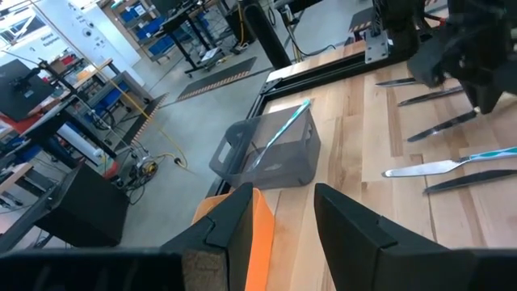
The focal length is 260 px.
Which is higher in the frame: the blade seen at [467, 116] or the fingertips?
In the frame, the blade seen at [467, 116] appears higher than the fingertips.
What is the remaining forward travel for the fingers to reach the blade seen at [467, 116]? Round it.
Close to 29 centimetres.
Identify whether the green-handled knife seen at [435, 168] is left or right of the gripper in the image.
Hmm, right.
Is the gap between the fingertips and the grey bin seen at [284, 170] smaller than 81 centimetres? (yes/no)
Yes
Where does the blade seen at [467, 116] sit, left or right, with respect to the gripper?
Easy: right.
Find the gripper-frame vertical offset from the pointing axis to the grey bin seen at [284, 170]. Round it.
In the gripper's frame, the vertical correction needed to align with the grey bin seen at [284, 170] is 13 centimetres down.
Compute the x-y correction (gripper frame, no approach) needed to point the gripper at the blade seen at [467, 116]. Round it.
The alignment correction needed for the blade seen at [467, 116] in the gripper frame is 31 centimetres to the right and 4 centimetres down.
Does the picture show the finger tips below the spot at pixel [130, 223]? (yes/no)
No.
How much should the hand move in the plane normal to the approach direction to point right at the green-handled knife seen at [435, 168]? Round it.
The sideways and vertical offset from the gripper's axis to the green-handled knife seen at [435, 168] is 23 centimetres to the right and 10 centimetres down.
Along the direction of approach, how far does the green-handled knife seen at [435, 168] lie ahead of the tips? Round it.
The green-handled knife seen at [435, 168] is 24 centimetres ahead.
